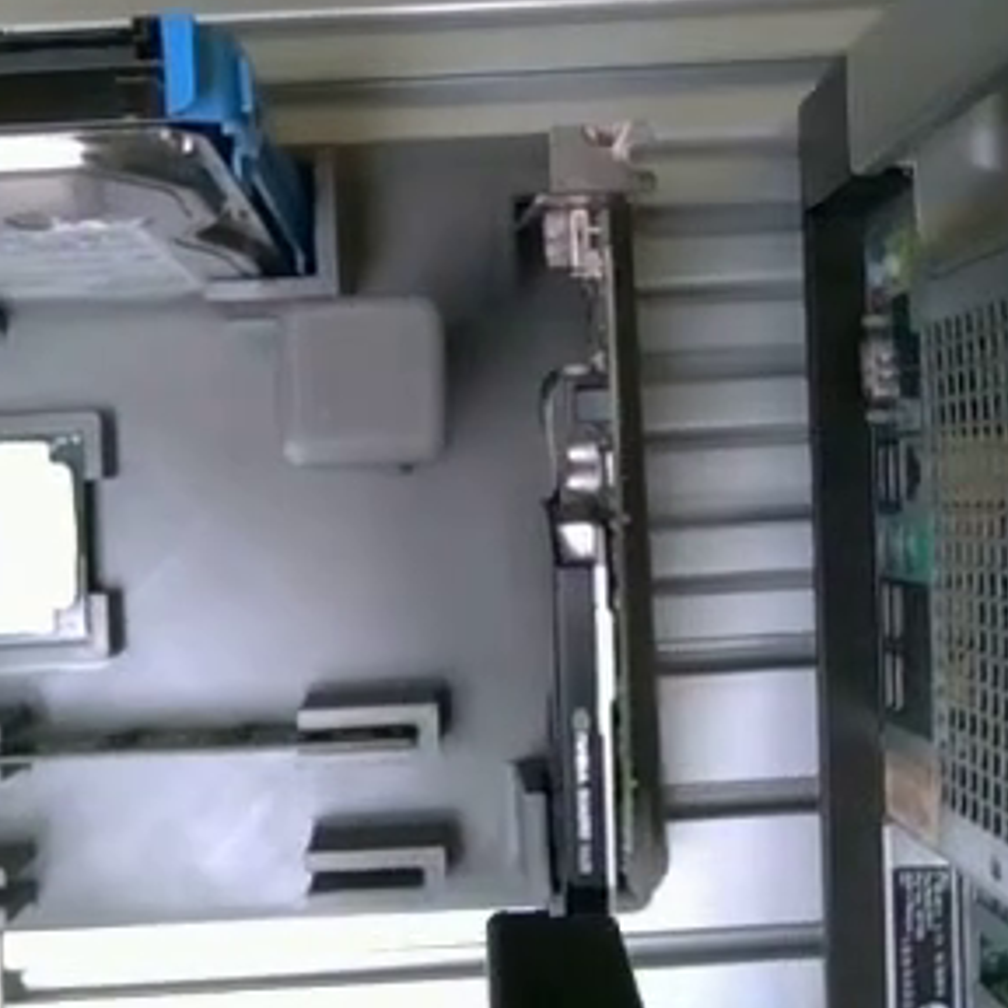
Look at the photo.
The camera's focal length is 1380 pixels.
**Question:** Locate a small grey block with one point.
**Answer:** x=355, y=386

